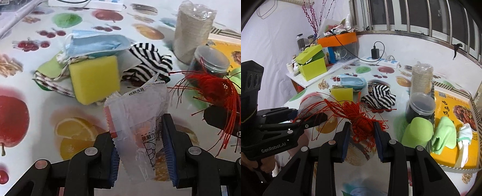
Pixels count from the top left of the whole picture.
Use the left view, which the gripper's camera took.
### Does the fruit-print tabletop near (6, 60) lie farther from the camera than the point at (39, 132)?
Yes

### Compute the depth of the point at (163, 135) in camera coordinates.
Approximately 10.2 centimeters

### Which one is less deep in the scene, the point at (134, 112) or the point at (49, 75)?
The point at (134, 112)

